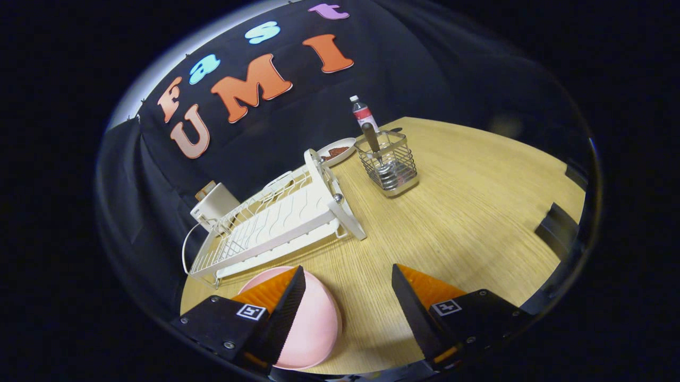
distance the wooden table at (x=468, y=212) to the pink plate at (x=313, y=323): 25.7cm
measured distance the red label at (x=364, y=114) to the white box at (x=212, y=207): 64.3cm
proximity winner the white dish rack at (x=276, y=222) vs the white box at (x=212, y=207): The white dish rack
depth at pixel (x=236, y=85): 51.7cm
farther one between the wooden table at (x=468, y=212) and pixel (x=264, y=92): Pixel (x=264, y=92)
the red label at (x=364, y=114) vs the pink plate at (x=313, y=323) nearer: The pink plate
